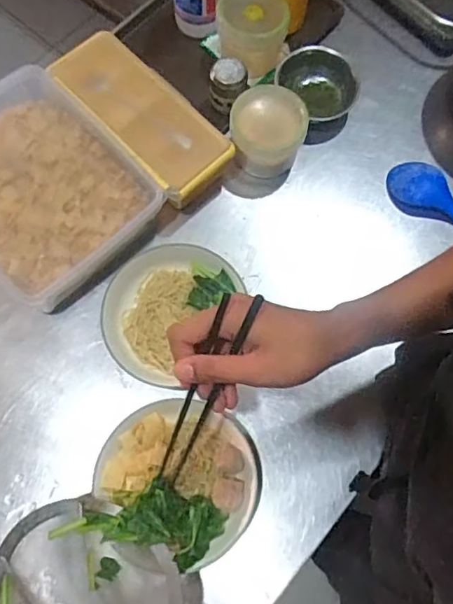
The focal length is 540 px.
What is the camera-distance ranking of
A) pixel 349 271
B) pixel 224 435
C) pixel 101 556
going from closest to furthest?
1. pixel 101 556
2. pixel 224 435
3. pixel 349 271

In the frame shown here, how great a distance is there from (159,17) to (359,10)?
12.22 inches

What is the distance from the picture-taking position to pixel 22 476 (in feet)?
2.114

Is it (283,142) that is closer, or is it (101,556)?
(101,556)

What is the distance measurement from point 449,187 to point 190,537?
55.7cm

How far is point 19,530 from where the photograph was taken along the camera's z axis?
523 mm

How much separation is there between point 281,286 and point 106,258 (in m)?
0.233

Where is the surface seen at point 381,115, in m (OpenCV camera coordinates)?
(0.234, -0.284, 0.796)

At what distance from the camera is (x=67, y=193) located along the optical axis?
2.275 feet

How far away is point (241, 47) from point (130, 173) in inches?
9.84

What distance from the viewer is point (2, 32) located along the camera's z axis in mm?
1613

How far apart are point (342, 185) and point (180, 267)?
0.858 feet

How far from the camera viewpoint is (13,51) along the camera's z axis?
1671mm

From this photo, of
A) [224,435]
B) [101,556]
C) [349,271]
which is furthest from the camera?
[349,271]

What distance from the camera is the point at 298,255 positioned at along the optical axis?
73.3 centimetres

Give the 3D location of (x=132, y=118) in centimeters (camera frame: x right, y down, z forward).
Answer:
(-12.0, -23.8, 69.0)

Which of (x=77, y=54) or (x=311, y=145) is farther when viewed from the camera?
(x=311, y=145)

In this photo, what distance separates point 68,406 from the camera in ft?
2.188

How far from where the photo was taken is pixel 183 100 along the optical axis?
0.694 meters

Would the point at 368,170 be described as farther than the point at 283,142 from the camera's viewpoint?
Yes

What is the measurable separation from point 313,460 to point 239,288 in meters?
0.224

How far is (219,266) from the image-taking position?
2.223 feet

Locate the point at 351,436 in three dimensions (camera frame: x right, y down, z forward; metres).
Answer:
(0.154, 0.162, 0.676)
